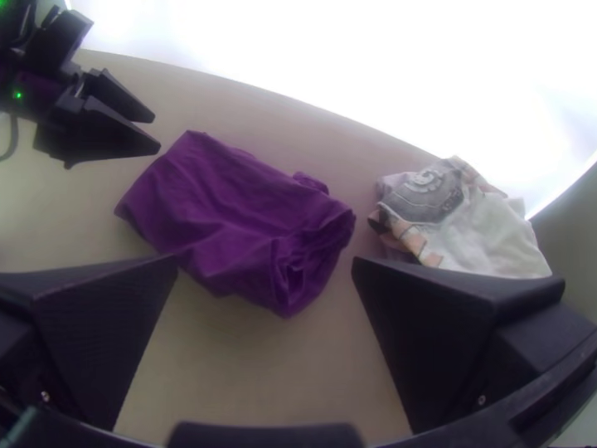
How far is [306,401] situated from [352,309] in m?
0.131

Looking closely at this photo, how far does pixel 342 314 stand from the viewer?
0.345m

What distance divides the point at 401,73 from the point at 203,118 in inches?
17.36

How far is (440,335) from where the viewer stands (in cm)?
6.0

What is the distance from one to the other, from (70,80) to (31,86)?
3.6 cm

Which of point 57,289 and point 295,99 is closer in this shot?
point 57,289

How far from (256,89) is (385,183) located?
0.300 metres

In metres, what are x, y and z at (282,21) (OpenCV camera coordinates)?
(-0.026, -0.466, 0.538)

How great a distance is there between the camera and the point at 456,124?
0.590m

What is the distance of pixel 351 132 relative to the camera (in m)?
0.468

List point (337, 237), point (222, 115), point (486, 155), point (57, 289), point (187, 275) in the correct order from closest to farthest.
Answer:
point (57, 289) → point (337, 237) → point (187, 275) → point (222, 115) → point (486, 155)

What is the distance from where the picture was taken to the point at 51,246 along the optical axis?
1.068 feet

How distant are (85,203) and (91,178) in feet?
0.159

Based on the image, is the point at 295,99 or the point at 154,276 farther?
the point at 295,99

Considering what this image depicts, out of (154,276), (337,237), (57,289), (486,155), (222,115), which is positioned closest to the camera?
(57,289)

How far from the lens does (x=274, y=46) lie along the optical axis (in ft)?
1.997

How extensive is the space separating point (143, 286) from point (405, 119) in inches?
28.04

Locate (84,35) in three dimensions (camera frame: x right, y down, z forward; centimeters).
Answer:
(-16.9, -14.8, 14.1)

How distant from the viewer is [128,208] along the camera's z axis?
0.325 m

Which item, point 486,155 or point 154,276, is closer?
point 154,276

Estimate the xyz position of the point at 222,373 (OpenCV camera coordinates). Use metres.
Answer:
(-0.085, 0.183, 0.301)

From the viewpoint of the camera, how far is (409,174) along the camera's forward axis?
40.0cm

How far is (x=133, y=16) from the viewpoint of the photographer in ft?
2.065
